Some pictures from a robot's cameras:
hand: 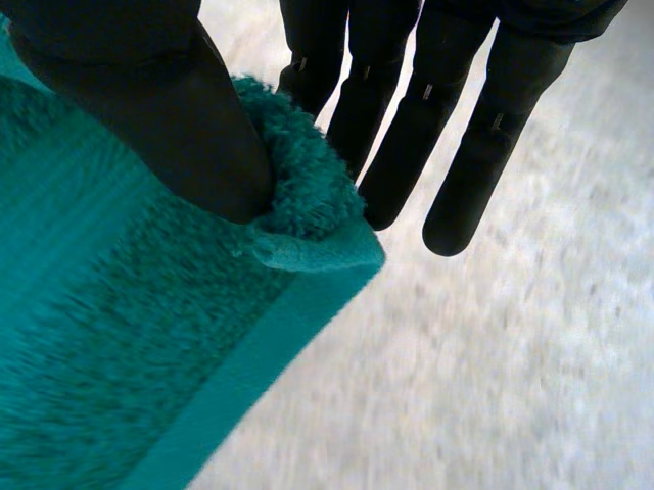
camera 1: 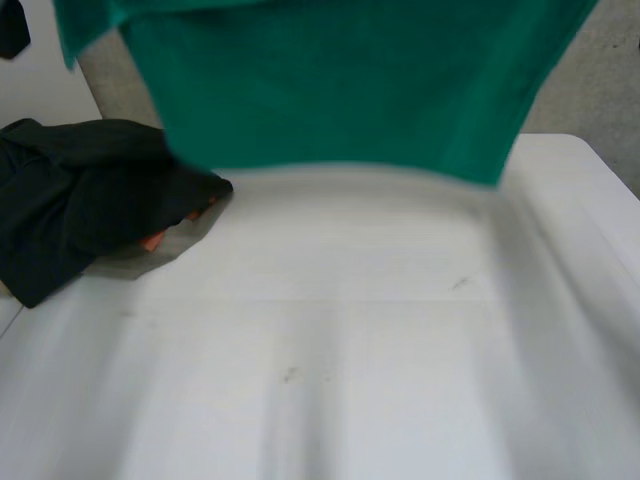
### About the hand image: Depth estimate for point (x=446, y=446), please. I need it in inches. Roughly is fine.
21

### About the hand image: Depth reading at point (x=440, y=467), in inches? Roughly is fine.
20

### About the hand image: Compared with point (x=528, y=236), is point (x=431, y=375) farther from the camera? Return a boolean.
false

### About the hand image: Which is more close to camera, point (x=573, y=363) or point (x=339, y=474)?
point (x=339, y=474)

